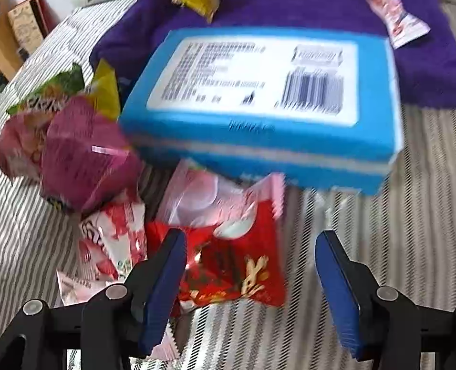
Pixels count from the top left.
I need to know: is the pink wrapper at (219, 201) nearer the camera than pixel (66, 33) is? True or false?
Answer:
true
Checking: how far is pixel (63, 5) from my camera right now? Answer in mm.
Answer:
596 mm
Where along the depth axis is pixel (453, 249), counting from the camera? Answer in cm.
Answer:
13.7 cm
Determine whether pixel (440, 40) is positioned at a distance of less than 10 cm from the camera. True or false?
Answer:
false
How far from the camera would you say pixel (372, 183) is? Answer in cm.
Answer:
15.0 cm
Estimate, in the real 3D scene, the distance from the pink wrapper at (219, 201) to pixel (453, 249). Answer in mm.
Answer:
145 mm
